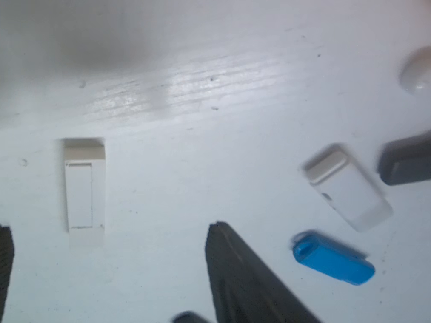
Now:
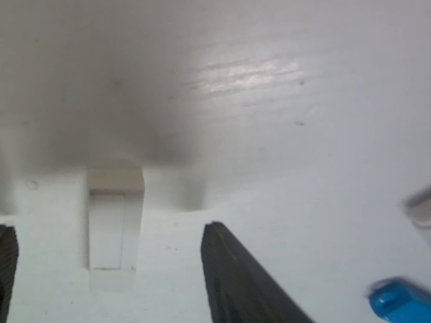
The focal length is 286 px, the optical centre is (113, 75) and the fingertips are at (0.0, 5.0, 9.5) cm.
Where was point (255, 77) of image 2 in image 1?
[178, 76]
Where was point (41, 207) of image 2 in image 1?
[30, 180]
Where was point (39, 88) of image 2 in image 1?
[27, 88]
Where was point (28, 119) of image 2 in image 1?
[19, 111]
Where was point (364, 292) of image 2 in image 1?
[288, 244]
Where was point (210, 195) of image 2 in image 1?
[157, 165]
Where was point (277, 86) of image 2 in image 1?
[195, 82]
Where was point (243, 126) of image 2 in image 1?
[175, 112]
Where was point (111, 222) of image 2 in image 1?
[83, 189]
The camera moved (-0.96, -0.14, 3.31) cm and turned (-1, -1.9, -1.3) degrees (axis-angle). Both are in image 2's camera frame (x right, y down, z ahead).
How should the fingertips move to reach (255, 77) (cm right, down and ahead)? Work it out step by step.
Match in image 1: (178, 76)
Lens distortion: small
With the camera's turn undone = (178, 76) rotated by (1, 1.9, 1.3) degrees = (188, 73)
Disparity in x = 188 - 255 = -67 px
Pixels from centre = 188 - 113 = 75 px
Depth = (focal length × move right - pixels from centre × move ahead) / disparity = (286 × (-0.96) - 75 × 3.31) / (-67) = (-274.56 - 248.25) / (-67) = -522.81 / (-67) = 7.8 cm
Right of the camera = (x - centre x) × depth / focal length = (255 - 113) × 7.8 / 286 = 3.9 cm
Down from the camera = (y - centre y) × depth / focal length = (77 - 75) × 7.8 / 286 = 0.1 cm
Offset = (right, down, depth) - fingertips = (3.9, 0.1, 7.8) - (0.0, 5.0, 9.5) = (3.9, -4.9, -1.7) cm
Between the fingers? no
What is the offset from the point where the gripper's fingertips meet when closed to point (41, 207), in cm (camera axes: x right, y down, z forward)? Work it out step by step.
Match in image 1: (30, 180)
Lens distortion: small
With the camera's turn undone = (30, 180) rotated by (1, 1.9, 1.3) degrees = (38, 172)
Disparity in y = 172 - 207 = -35 px
Pixels from centre = 172 - 75 = 97 px
Depth = (focal length × move down - pixels from centre × move ahead) / disparity = (286 × (-0.14) - 97 × 3.31) / (-35) = (-40.04 - 321.07) / (-35) = -361.11 / (-35) = 10.3 cm
Right of the camera ≈ -2.6 cm
Down from the camera ≈ 4.5 cm
Offset = (right, down, depth) - fingertips = (-2.6, 4.5, 10.3) - (0.0, 5.0, 9.5) = (-2.6, -0.5, 0.8) cm
Between the fingers? maybe
